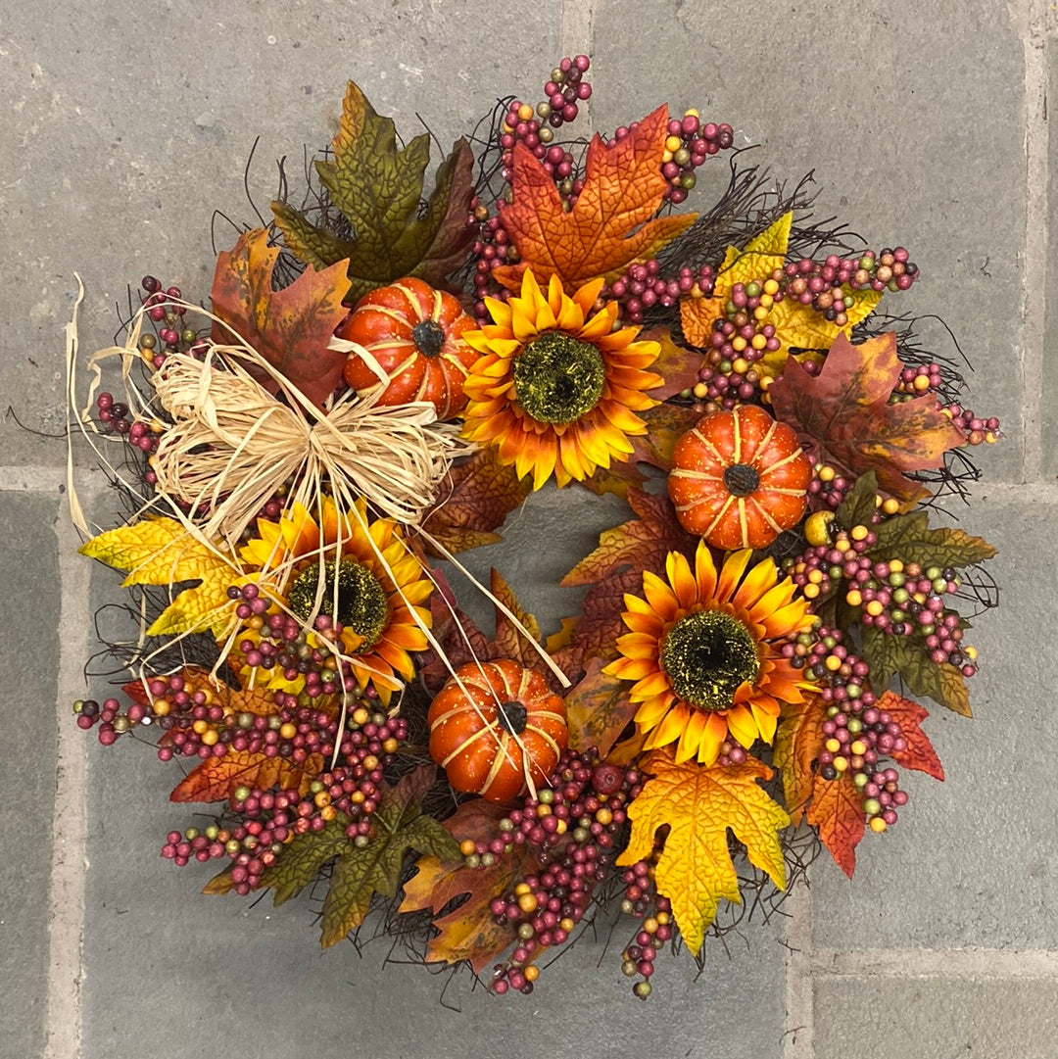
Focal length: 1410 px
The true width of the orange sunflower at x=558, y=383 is 127 millimetres.
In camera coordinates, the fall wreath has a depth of 851 millimetres.
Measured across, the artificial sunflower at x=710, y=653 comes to 133 millimetres.
